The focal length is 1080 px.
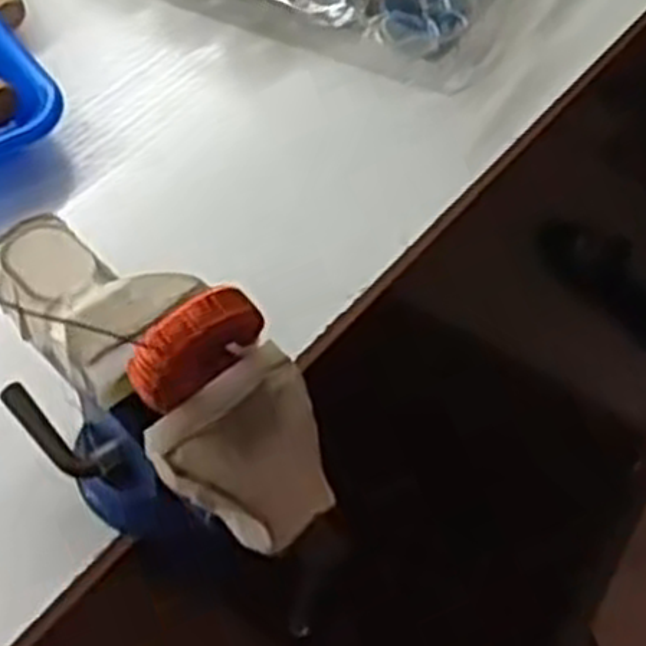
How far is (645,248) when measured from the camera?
1.41m

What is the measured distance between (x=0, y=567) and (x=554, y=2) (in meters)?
0.43

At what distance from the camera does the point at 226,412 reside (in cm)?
33.9

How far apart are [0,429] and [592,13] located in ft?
1.33

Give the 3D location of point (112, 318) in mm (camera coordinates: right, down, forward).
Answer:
(-70, -2, 357)

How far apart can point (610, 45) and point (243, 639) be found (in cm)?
55.3

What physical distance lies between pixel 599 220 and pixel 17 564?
3.670 feet

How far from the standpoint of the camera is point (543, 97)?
0.57 meters

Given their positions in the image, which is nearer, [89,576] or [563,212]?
[89,576]

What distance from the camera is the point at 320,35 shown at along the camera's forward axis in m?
0.56

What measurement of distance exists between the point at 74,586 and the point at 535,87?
1.142 feet

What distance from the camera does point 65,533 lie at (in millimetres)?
403

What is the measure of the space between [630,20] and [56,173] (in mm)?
326

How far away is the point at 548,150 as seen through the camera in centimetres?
137.8

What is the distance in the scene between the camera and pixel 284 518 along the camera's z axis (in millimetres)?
342

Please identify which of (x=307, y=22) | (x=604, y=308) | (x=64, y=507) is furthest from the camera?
(x=604, y=308)

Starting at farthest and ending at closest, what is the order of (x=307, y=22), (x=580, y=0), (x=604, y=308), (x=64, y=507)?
(x=604, y=308)
(x=580, y=0)
(x=307, y=22)
(x=64, y=507)

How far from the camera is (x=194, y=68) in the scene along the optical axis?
0.61m

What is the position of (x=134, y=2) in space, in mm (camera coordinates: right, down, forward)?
(-111, -190, 625)

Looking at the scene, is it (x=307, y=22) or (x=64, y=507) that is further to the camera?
(x=307, y=22)

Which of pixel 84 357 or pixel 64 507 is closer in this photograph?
pixel 84 357

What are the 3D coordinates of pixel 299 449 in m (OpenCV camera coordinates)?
(-0.008, 0.040, 0.348)

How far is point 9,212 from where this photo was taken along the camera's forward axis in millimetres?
541
